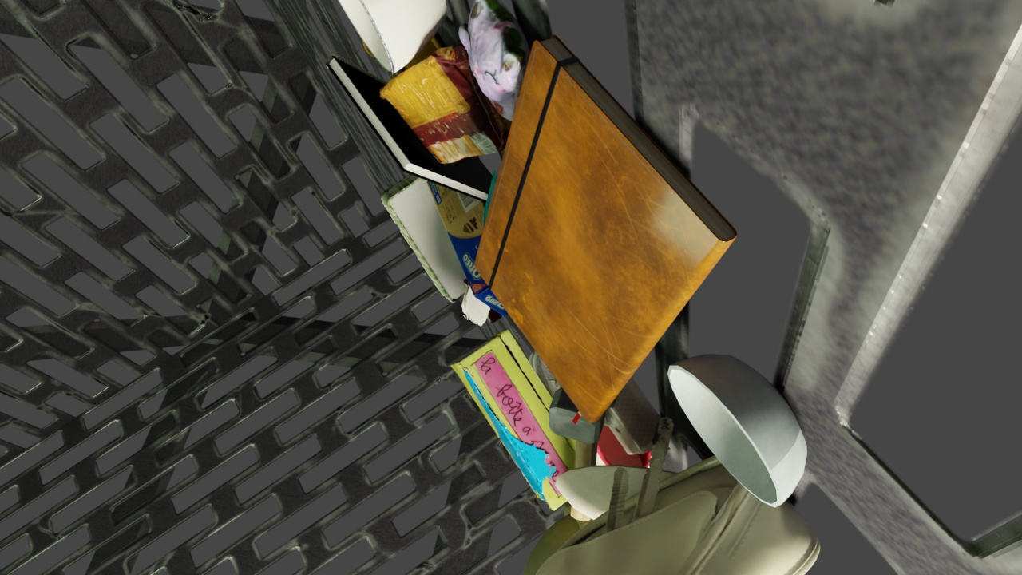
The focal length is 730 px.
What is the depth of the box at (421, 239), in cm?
112.9
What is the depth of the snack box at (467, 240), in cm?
81.5
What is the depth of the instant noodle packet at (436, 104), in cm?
63.9
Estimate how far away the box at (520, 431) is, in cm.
94.4
